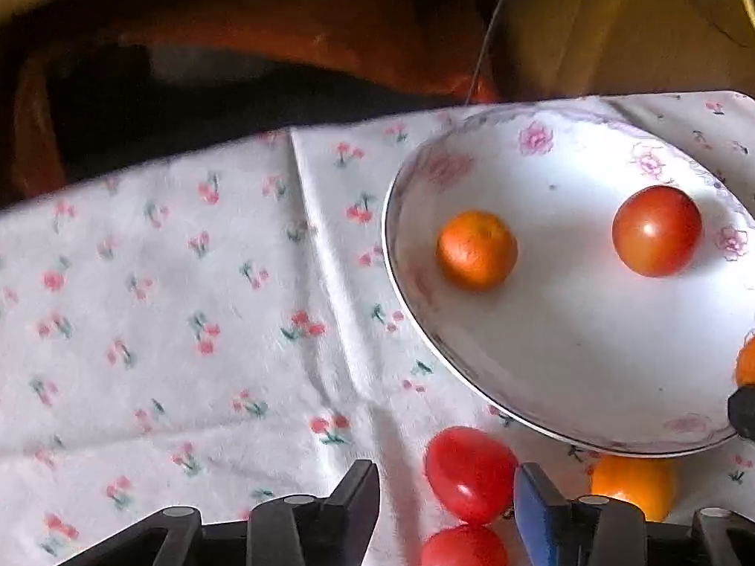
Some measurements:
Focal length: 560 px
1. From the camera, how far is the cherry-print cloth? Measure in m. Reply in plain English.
The depth is 0.208 m.
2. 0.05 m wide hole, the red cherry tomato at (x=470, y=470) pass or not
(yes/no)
yes
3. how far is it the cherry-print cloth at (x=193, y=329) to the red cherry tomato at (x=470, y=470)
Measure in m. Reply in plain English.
Estimated: 0.124 m.
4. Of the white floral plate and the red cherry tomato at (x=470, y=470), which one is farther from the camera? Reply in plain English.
That's the white floral plate.
